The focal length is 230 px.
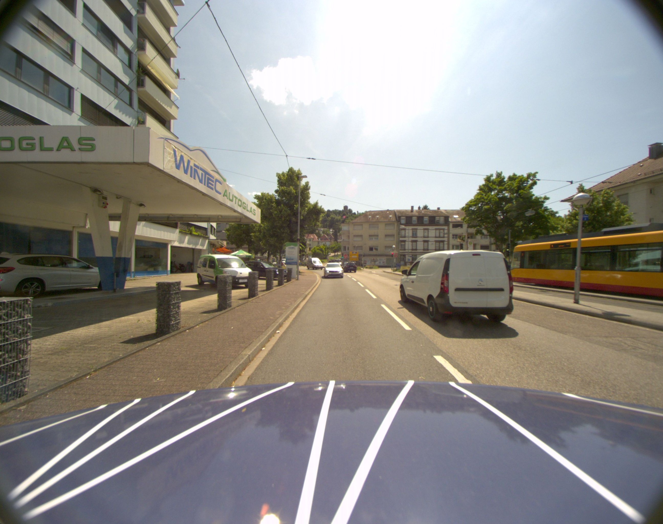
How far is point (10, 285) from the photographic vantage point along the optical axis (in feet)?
25.2

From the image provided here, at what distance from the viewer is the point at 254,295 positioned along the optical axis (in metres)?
9.12

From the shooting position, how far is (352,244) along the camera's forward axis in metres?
64.2

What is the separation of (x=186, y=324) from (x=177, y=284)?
11.2 metres

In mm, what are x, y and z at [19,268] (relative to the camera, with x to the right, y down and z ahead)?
(-10739, 139, 7970)

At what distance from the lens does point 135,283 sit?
1541 centimetres

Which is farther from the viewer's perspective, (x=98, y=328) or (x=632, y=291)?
(x=632, y=291)

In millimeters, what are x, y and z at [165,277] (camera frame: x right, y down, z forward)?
(-13601, 1085, 18901)

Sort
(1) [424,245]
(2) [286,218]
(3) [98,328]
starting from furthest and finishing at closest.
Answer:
(1) [424,245], (2) [286,218], (3) [98,328]

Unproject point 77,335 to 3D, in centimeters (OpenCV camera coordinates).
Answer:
(-517, 143, 472)

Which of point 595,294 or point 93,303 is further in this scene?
point 595,294

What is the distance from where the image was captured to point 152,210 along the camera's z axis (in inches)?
440

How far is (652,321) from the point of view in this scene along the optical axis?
19.4 ft

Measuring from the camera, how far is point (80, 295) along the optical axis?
9.87 meters

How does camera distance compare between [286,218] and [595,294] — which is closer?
[595,294]

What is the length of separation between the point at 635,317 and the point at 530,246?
1132 centimetres

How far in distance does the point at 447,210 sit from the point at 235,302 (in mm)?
68693

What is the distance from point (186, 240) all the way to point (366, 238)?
1856 inches

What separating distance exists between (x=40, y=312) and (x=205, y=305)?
4.08 meters

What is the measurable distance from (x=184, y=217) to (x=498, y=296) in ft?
46.4

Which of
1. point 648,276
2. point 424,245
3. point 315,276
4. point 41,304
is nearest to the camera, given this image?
point 41,304

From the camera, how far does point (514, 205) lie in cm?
2615

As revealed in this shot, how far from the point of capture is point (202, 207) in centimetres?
1043
